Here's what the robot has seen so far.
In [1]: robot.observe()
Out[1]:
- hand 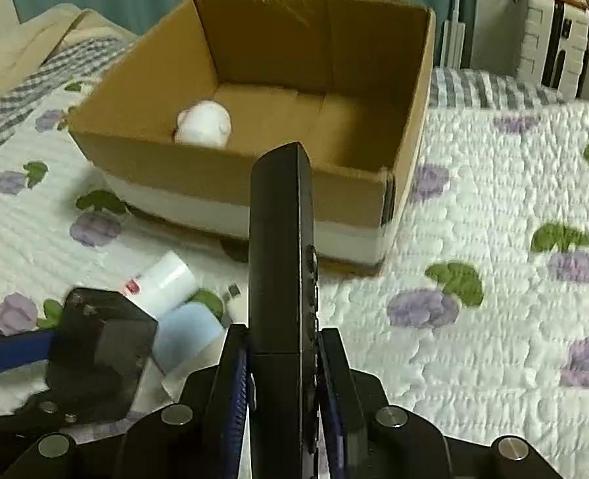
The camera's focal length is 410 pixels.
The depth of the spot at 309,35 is 12.7 inches.
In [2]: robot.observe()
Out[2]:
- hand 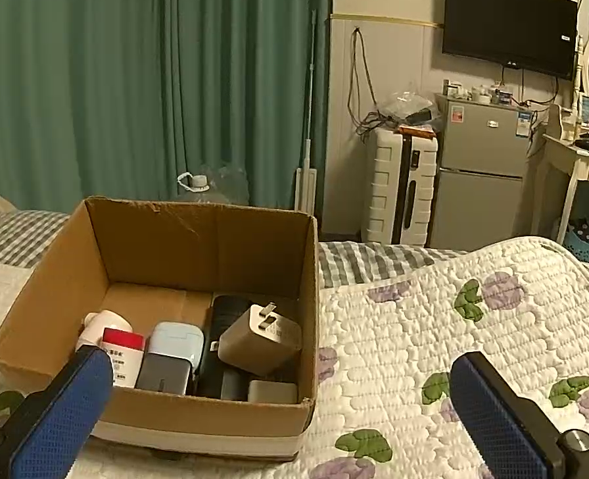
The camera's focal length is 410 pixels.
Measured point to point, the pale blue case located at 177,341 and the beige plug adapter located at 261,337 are 3.5 inches apart.
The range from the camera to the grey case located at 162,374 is 11.8 inches.
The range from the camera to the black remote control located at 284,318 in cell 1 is 3.9 inches.
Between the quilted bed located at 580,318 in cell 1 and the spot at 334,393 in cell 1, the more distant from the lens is the quilted bed located at 580,318 in cell 1.
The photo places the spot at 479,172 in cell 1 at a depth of 12.0 inches.
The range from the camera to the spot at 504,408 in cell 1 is 6.8 inches.
